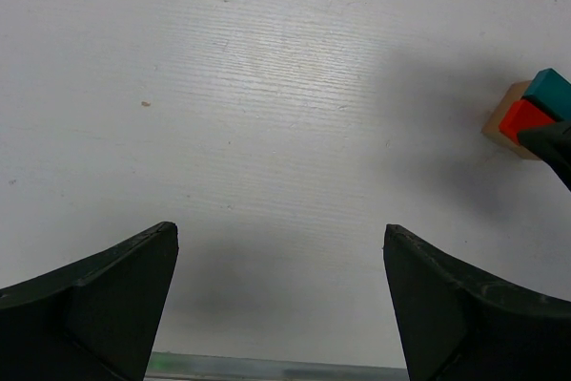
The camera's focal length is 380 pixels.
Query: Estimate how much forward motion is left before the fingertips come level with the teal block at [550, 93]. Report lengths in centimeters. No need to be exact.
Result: Something like 16 cm.
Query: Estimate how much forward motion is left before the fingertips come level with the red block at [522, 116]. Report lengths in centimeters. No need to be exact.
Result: Something like 15 cm.
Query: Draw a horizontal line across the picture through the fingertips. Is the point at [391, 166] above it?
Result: Yes.
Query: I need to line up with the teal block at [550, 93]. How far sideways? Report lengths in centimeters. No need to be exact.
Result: About 20 cm to the right, I think.
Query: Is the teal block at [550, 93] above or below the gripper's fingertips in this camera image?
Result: The teal block at [550, 93] appears above the gripper's fingertips in the camera image.
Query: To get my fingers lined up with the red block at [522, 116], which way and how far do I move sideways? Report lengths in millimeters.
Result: Roughly 184 mm to the right.
